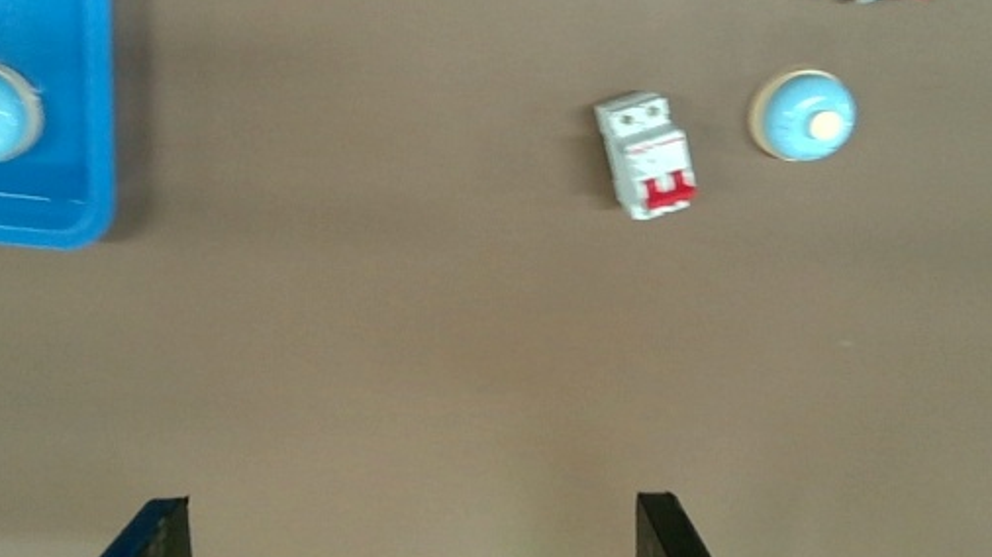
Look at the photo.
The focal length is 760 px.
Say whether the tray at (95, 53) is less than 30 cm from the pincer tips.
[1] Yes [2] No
2
